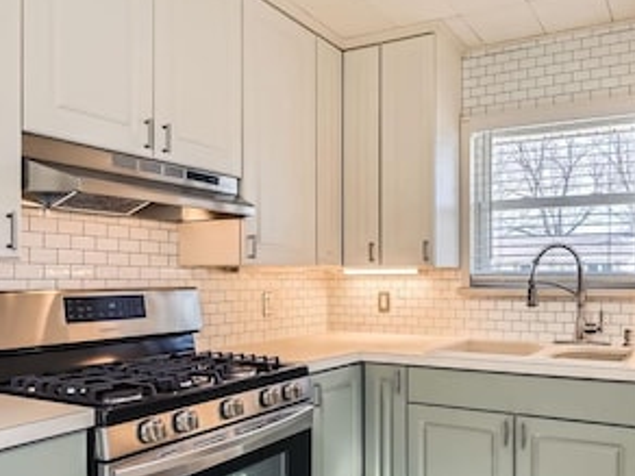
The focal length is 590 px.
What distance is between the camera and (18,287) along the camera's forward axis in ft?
7.09

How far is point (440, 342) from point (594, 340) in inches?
29.7

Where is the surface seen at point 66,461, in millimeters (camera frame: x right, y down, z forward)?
(-576, 540, 1528)

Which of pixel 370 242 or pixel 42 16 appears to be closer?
pixel 42 16

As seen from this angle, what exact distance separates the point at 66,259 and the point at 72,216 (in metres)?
0.16

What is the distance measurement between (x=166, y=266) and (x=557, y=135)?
6.44 feet

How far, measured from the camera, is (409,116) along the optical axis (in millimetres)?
2965

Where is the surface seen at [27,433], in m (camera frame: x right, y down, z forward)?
(-0.63, 0.44, 1.46)

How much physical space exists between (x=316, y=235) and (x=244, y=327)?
1.84ft

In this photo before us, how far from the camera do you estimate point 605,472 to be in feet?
6.37

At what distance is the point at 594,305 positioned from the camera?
2636 mm

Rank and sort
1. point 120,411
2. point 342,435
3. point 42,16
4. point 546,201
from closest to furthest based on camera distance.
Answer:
point 120,411, point 42,16, point 342,435, point 546,201

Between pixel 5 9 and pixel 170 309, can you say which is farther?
pixel 170 309

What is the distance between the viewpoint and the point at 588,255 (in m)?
2.72

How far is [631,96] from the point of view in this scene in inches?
104

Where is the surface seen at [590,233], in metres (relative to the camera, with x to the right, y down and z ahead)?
(1.36, -0.02, 2.74)

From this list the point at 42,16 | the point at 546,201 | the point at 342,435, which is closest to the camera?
the point at 42,16

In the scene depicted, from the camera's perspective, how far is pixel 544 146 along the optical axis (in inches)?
115

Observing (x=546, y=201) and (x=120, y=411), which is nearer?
(x=120, y=411)

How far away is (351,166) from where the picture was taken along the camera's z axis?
3.12 meters

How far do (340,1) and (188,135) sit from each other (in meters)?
0.97

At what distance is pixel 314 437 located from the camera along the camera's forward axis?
2.29 m

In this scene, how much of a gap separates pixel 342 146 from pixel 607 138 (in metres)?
1.35
